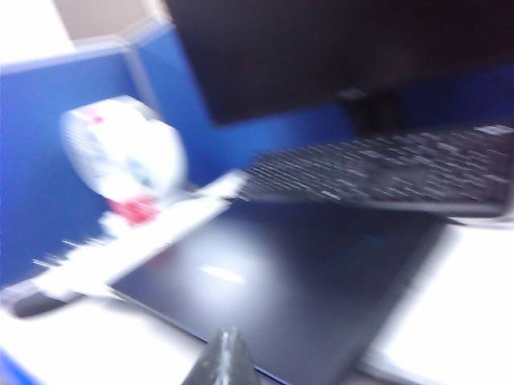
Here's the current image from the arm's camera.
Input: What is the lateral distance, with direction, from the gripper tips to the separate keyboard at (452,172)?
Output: Estimate: 0.224 metres to the right.
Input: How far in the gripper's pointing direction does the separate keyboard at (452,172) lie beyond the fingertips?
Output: Approximately 0.318 metres.
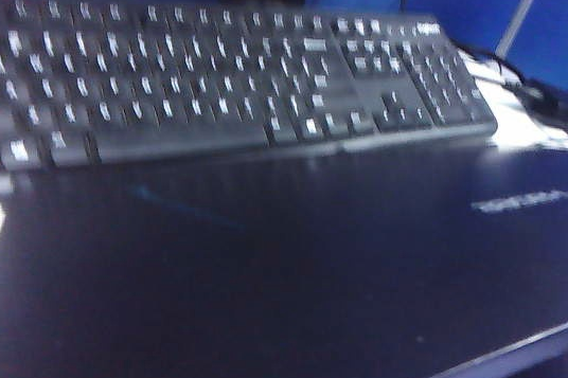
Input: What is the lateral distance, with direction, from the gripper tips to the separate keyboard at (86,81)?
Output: Estimate: 0.143 metres to the left.
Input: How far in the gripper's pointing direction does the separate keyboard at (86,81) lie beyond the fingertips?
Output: Approximately 0.232 metres.
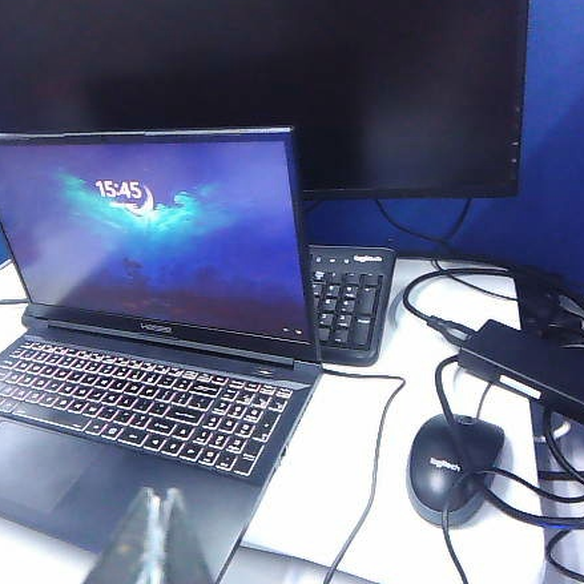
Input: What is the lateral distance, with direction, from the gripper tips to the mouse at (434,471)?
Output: Estimate: 0.160 metres to the right.
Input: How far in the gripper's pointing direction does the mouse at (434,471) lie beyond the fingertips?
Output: Approximately 0.232 metres.
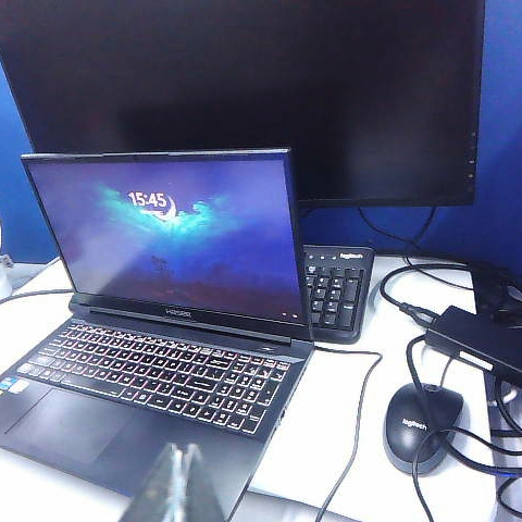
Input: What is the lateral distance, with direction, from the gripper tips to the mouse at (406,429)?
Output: Estimate: 0.160 metres to the right.
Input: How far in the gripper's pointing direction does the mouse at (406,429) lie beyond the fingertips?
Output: Approximately 0.232 metres.
